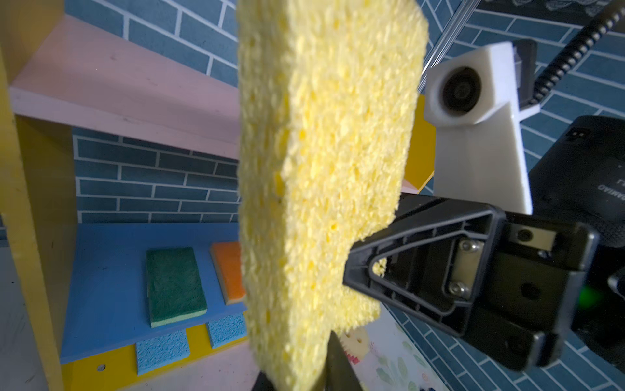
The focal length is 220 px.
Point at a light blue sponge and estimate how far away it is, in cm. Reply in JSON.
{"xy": [161, 351], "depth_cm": 37.9}
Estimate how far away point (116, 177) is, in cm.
45.9
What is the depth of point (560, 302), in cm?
8.4
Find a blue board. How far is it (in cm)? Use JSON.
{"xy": [107, 318], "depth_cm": 27.9}
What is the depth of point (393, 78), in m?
0.064
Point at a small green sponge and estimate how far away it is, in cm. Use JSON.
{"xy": [176, 300], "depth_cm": 31.6}
